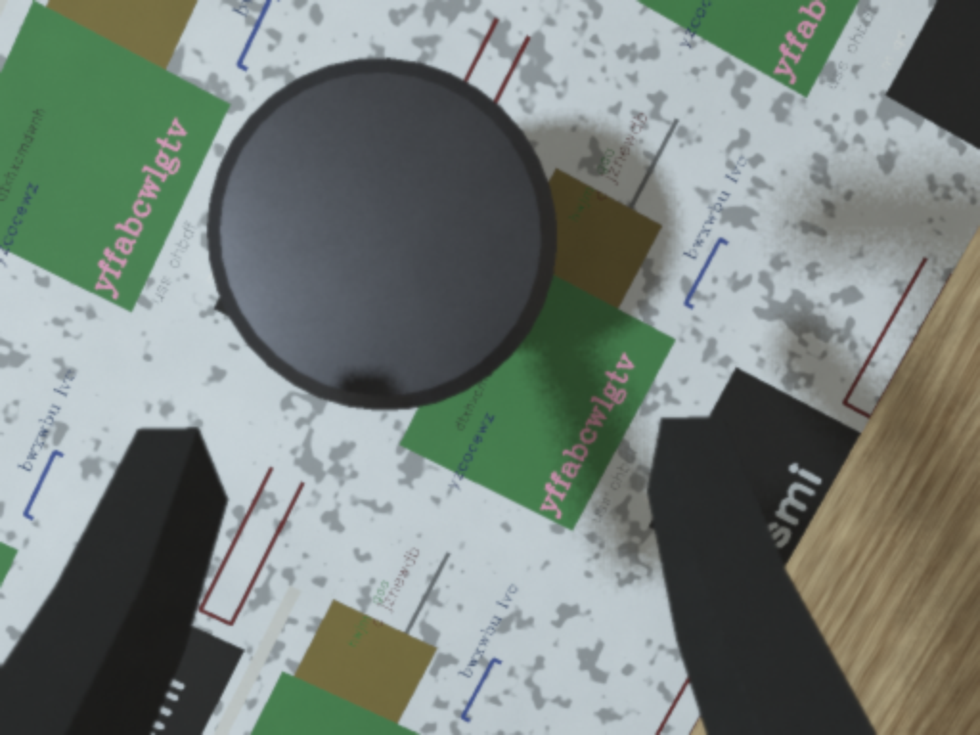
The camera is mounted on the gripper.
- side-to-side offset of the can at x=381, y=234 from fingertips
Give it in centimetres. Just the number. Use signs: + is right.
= -1.3
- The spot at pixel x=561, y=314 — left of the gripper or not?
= no
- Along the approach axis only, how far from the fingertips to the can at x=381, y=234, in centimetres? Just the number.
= 5.7
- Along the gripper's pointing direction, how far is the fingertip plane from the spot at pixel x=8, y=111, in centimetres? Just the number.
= 16.9
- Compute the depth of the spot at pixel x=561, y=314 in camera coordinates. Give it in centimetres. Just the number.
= 27.5
